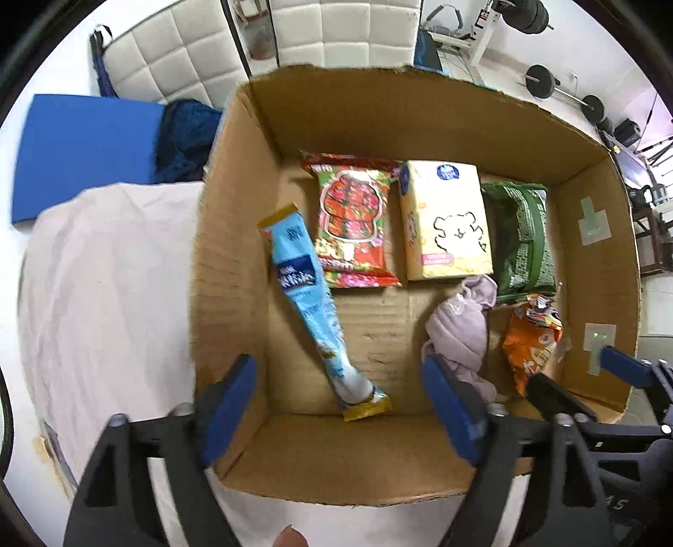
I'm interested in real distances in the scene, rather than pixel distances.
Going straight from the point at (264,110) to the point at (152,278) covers 19.1cm.
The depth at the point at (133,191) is 22.4cm.
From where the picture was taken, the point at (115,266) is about 21.4cm away.
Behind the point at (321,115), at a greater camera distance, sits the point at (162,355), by 2.9cm.
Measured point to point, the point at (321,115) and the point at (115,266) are 27.1cm apart.
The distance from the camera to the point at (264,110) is 17.0cm.
